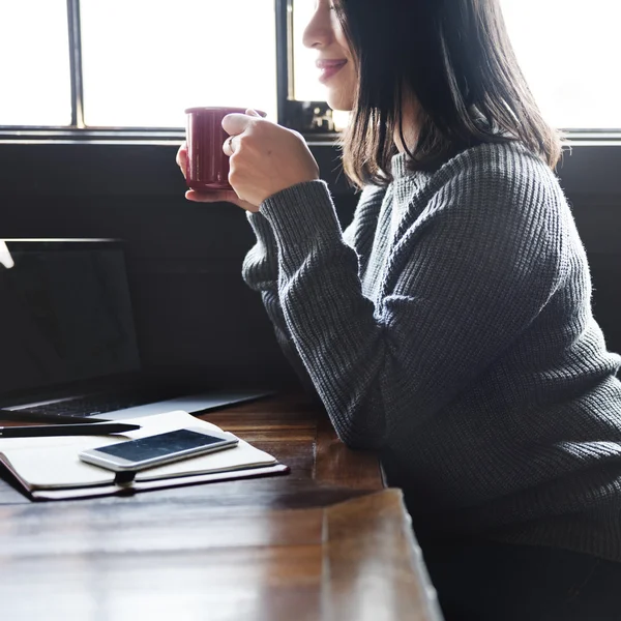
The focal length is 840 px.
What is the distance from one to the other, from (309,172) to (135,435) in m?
0.40

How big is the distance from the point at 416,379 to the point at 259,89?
86 centimetres

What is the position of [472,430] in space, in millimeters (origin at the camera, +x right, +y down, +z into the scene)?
(197, 145, 1017)

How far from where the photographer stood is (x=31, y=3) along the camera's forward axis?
5.24 feet

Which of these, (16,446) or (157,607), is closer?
(157,607)

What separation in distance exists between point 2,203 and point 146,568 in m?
1.13

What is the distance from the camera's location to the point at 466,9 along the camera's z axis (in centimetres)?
110

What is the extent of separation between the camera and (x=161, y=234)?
61.6 inches

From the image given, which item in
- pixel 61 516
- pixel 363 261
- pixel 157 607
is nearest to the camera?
pixel 157 607

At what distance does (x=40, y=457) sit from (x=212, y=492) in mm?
221

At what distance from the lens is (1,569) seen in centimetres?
60

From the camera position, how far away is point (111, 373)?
1.37 metres

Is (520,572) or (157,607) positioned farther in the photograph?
(520,572)

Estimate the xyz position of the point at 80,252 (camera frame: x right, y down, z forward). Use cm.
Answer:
(-38, -10, 138)

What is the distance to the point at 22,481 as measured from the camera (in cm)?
81

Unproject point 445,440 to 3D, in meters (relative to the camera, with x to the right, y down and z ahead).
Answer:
(0.16, 0.16, 1.02)

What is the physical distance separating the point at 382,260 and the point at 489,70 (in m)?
0.32

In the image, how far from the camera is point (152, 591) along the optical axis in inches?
21.8

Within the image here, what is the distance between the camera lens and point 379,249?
131 centimetres

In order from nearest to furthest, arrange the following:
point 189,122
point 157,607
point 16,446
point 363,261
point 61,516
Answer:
1. point 157,607
2. point 61,516
3. point 16,446
4. point 189,122
5. point 363,261

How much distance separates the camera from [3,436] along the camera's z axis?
1.01 m

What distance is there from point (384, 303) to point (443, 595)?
14.3 inches
